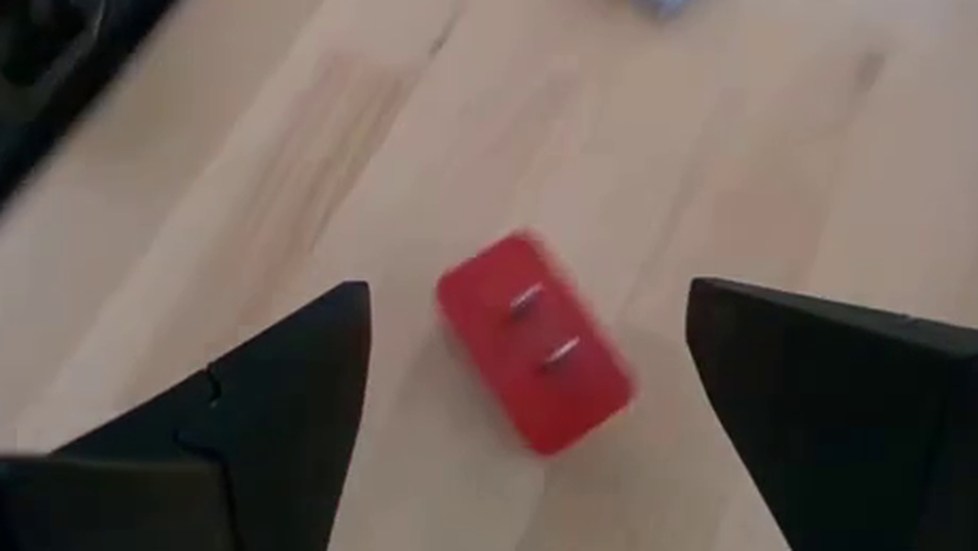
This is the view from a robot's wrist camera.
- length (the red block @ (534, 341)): 4.5 centimeters
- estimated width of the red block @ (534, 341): 2.8 centimeters
